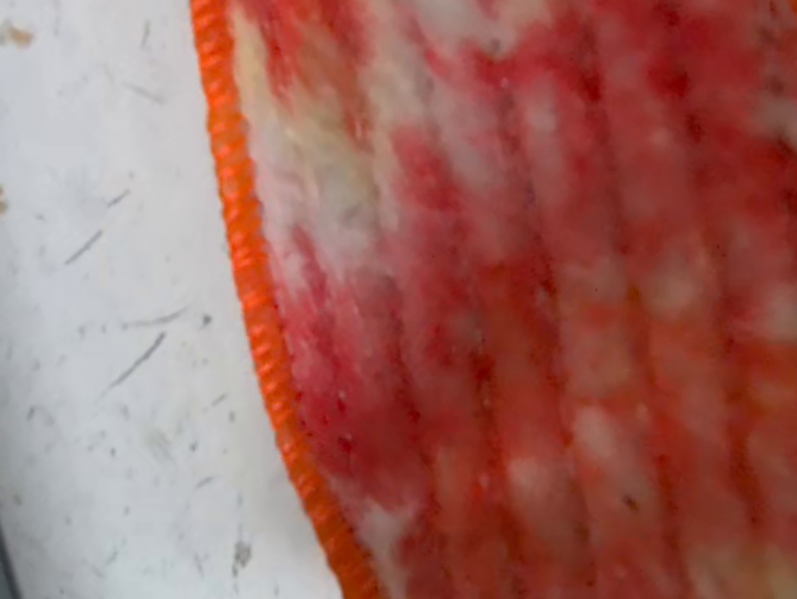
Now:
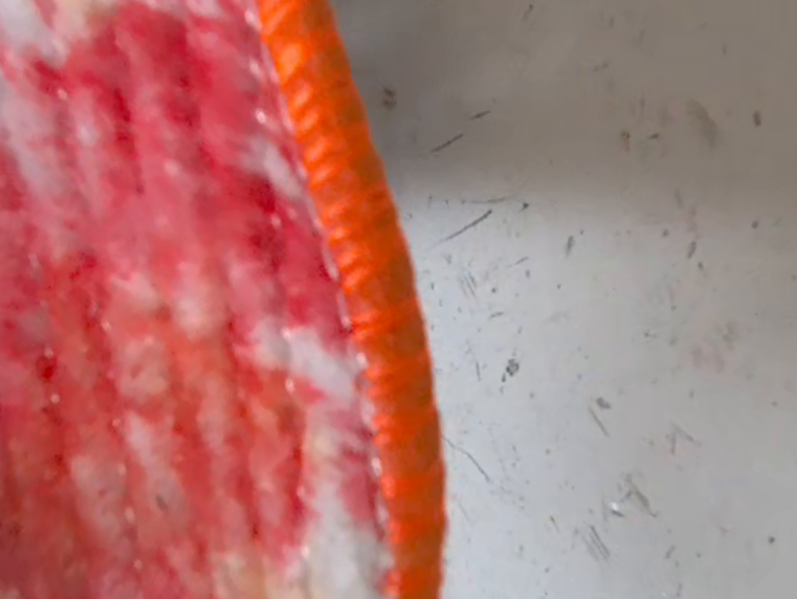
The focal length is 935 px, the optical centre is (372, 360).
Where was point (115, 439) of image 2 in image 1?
moved
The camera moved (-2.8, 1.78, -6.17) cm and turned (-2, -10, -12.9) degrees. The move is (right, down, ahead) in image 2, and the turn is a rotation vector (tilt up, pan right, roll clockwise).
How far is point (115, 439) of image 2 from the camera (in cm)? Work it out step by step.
Same point in image 1: it moved, so can't triangulate
Estimated depth ≈ 11.4 cm
